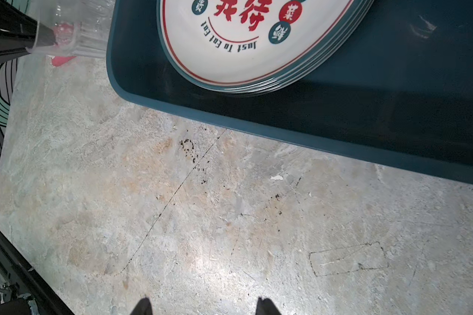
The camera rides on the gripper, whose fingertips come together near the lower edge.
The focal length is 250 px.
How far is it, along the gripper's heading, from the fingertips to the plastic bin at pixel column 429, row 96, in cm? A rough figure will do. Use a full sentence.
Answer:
Depth-wise, along the approach, the plastic bin at pixel column 429, row 96 lies in front of the fingers by 12 centimetres.
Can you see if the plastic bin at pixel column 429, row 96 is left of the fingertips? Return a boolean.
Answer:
False
